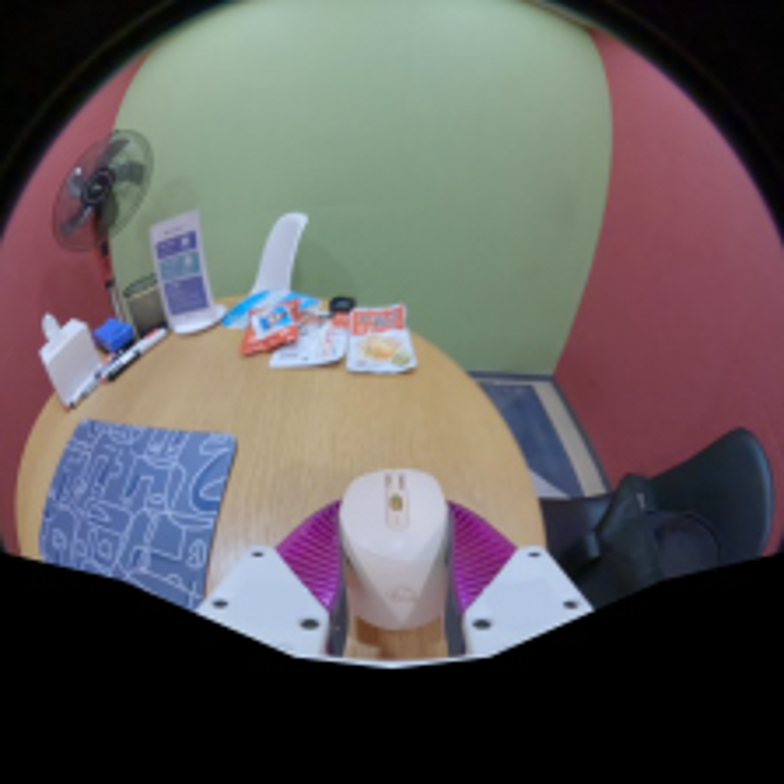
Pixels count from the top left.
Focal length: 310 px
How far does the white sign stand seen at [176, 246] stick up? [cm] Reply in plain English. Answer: As it sits, the white sign stand seen at [176, 246] is 18.3 cm tall.
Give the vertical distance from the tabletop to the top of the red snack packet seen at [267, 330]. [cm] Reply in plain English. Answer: Measured up from the tabletop, the highest point of the red snack packet seen at [267, 330] is at 3.2 cm.
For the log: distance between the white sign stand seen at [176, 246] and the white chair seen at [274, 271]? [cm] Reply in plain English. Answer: Taking depth into account, the white sign stand seen at [176, 246] and the white chair seen at [274, 271] are 48.6 cm apart.
